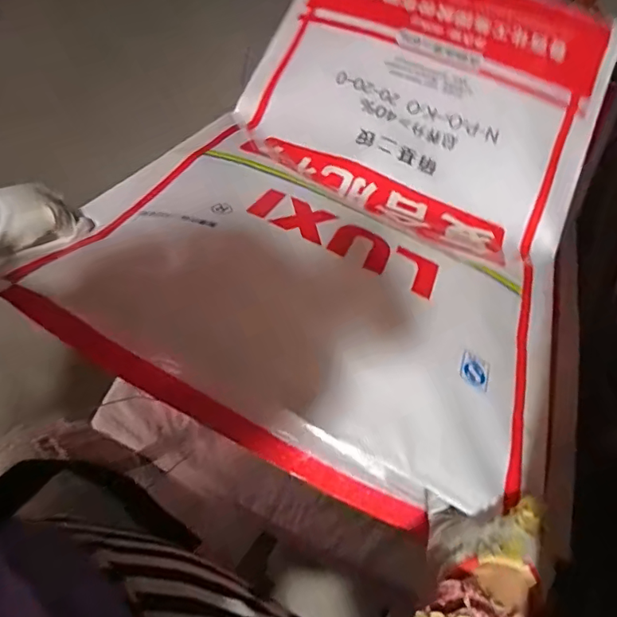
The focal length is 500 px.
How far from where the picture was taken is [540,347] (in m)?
0.590

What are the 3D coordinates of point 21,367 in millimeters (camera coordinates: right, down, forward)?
(-595, 114, 1128)

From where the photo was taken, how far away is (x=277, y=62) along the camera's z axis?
31.77 inches

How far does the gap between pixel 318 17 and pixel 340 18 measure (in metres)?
0.037

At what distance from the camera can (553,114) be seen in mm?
740

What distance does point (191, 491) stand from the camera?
824 millimetres

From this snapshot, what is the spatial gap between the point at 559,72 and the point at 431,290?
50.4 centimetres

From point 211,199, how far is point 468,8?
0.571m

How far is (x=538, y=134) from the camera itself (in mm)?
739

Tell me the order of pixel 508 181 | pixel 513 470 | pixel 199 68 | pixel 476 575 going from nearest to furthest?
pixel 476 575 < pixel 513 470 < pixel 508 181 < pixel 199 68

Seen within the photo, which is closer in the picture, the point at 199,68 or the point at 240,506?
the point at 240,506

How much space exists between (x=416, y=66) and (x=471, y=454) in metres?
0.605

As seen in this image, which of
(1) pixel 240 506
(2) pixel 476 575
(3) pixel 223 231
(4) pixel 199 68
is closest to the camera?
(2) pixel 476 575

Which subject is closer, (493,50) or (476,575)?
(476,575)

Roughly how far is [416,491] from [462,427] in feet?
0.233

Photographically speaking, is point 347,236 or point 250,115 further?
point 250,115

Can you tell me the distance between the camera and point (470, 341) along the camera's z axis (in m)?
0.525

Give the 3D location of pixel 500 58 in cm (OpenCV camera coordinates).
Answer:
(31.8, -41.4, 75.9)

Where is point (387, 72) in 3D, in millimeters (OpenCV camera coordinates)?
(128, -384, 761)

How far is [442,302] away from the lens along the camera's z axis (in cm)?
54.9

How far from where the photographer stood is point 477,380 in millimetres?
497

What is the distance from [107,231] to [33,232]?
0.077 metres

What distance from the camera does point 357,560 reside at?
767 mm
